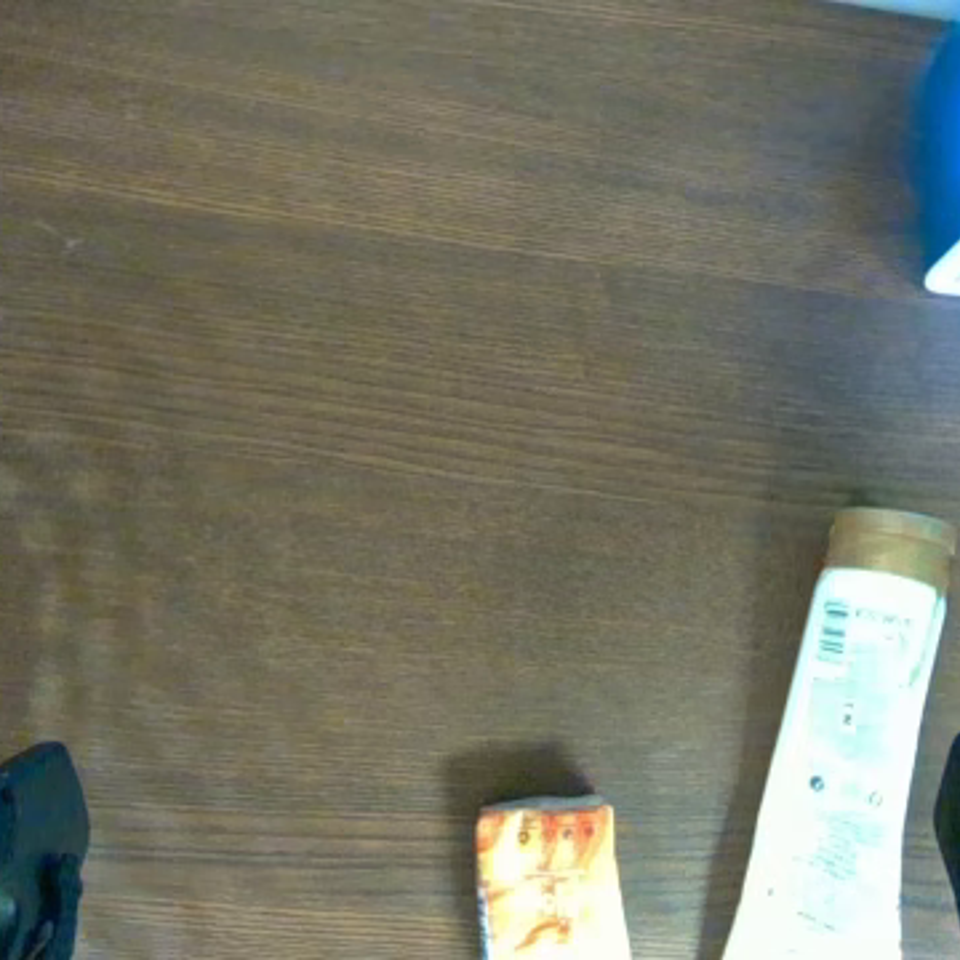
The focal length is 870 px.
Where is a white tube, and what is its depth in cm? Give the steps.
Pixel: (820, 897)
Opposite edges: (782, 730), (913, 752)
Size in pixels = sqrt((913 - 782)**2 + (752 - 730)**2) = 133 px
Real size ~ 5.0 cm
Distance = focal length * real size / size in pixels = 870 * 5.0 / 133 = 32.7 cm
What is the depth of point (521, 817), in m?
0.332
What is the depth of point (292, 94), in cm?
38.8
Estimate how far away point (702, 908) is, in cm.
35.8
